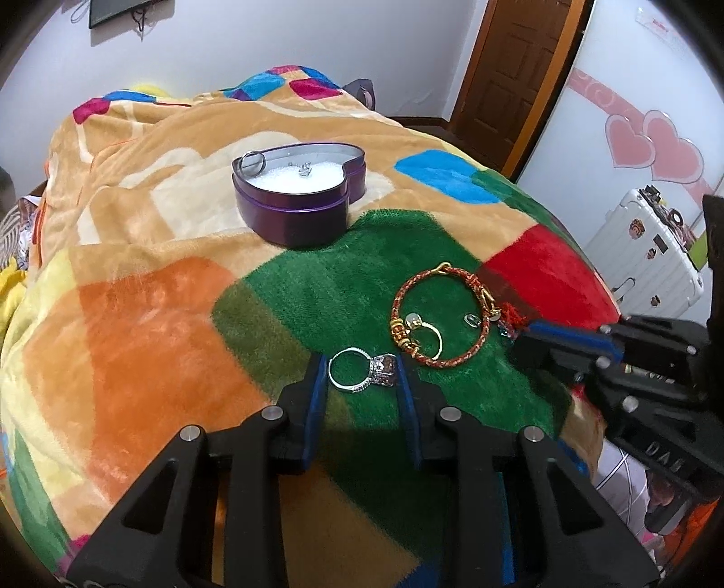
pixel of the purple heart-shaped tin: (299,199)
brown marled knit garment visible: no
